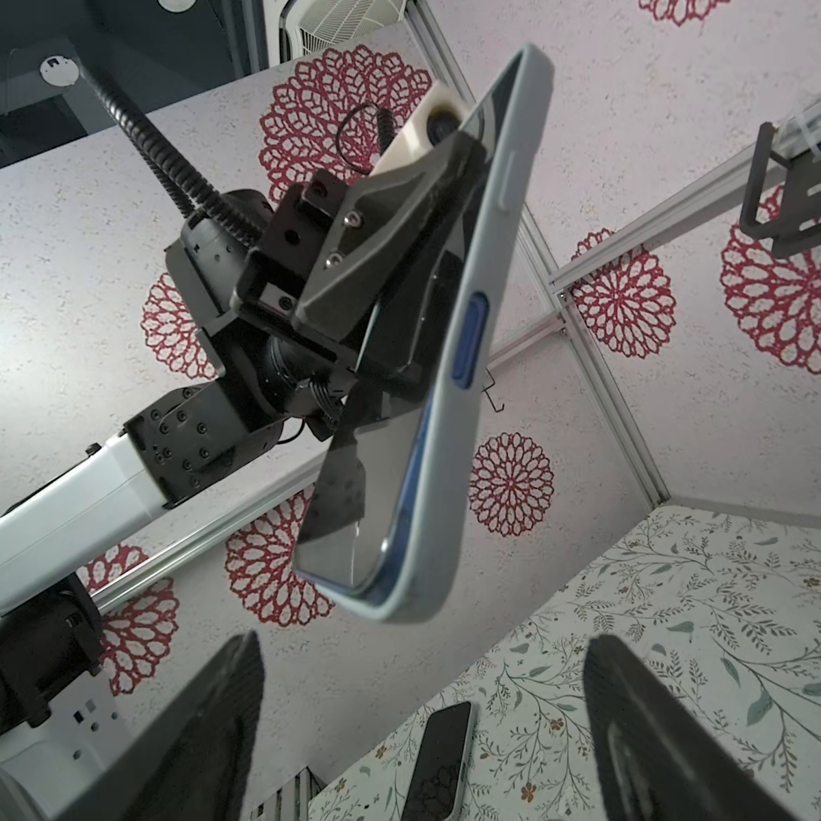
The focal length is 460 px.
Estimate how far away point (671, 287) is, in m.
0.653
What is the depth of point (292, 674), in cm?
70.0
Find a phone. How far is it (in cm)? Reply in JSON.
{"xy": [391, 585], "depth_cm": 8.1}
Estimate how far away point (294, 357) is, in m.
0.228
